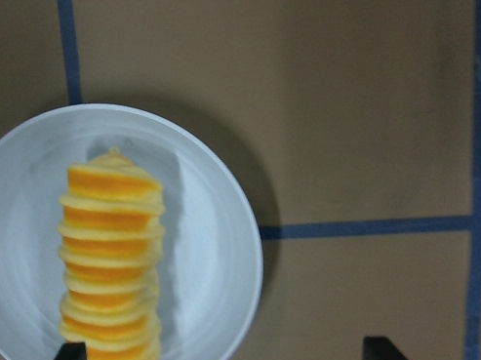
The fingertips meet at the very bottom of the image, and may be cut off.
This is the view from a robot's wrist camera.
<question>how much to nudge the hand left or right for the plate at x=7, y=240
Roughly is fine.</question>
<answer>My estimate is 14 cm left.</answer>
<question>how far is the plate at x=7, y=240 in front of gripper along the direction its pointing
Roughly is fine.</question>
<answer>16 cm forward.</answer>
